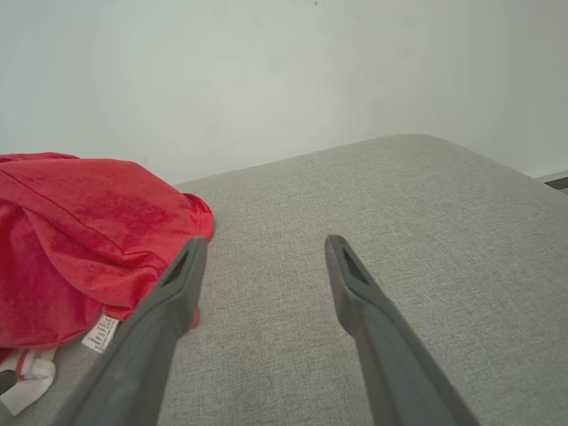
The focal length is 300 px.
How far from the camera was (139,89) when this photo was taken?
0.559 meters

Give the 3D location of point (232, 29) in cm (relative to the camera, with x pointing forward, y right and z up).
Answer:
(54.4, -9.0, 32.1)

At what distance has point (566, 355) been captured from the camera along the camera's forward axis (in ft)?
0.518

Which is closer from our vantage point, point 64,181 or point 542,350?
point 542,350

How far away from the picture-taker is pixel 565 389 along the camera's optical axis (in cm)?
14.4

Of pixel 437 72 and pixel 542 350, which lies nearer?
pixel 542 350

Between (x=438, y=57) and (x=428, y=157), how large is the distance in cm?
34.1

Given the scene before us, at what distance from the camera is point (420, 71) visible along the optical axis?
62.9cm

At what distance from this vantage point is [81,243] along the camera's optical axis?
21.2 cm

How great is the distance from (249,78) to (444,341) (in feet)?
1.802

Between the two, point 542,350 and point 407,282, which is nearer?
point 542,350

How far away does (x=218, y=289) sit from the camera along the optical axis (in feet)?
0.766

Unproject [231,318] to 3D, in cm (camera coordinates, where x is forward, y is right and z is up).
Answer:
(20.9, -3.8, -7.6)

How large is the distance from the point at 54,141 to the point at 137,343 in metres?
0.669

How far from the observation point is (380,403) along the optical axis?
2.48 inches

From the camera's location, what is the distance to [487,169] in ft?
1.188

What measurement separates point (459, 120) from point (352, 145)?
1.161ft

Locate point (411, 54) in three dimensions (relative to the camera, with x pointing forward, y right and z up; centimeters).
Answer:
(61.1, 25.0, 31.0)

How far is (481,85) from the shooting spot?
660 mm

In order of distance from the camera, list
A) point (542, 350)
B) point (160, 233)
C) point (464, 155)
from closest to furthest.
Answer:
point (542, 350) < point (160, 233) < point (464, 155)

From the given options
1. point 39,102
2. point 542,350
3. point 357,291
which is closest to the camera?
point 357,291

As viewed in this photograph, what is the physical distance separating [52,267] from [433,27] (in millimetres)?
714

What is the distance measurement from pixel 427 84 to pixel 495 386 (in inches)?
24.95
